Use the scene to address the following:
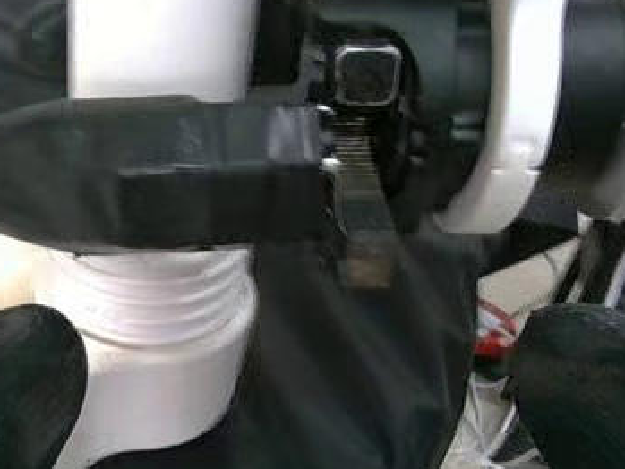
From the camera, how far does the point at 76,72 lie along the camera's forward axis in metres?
0.150

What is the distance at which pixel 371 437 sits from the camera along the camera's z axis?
0.756 ft

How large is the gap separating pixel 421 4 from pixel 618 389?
79 mm

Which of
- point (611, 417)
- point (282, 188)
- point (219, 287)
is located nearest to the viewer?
point (611, 417)

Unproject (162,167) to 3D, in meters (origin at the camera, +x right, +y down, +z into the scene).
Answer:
(-0.023, -0.010, 0.112)

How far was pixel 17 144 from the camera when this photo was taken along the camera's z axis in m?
0.117

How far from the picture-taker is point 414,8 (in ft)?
0.439

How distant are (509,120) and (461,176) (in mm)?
14

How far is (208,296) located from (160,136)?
2.95 inches

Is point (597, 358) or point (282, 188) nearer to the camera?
point (597, 358)

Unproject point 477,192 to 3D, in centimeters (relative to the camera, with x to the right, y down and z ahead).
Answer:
(3.1, -0.8, 14.6)

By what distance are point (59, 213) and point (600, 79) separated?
10.5 cm

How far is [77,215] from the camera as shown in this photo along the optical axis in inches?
4.62

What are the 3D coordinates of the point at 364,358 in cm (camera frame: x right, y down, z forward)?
(1.8, 4.4, 25.7)

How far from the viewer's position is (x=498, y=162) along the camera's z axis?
13.9 cm

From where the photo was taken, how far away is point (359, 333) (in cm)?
26.5

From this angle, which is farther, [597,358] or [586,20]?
[586,20]

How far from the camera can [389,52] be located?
0.132m

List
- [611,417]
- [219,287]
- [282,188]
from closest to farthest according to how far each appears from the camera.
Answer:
[611,417] → [282,188] → [219,287]

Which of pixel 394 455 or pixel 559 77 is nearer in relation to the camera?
pixel 559 77

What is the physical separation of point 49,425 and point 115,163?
0.045 m

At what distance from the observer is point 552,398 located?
0.090m
